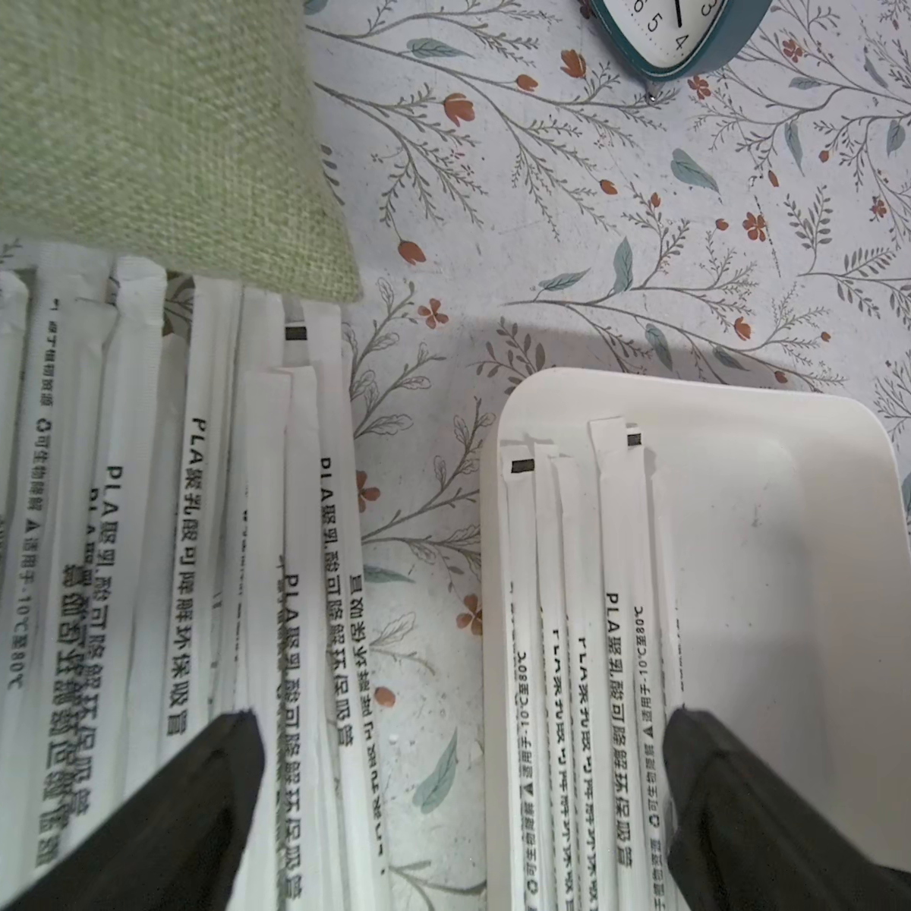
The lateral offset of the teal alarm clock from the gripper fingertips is 9.3 cm to the right.
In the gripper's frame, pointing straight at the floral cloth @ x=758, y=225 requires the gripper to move up.
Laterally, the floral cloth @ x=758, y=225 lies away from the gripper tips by 15.2 cm to the right.
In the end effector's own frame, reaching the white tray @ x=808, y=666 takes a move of 15.0 cm to the right, 9.7 cm down and 10.1 cm forward.
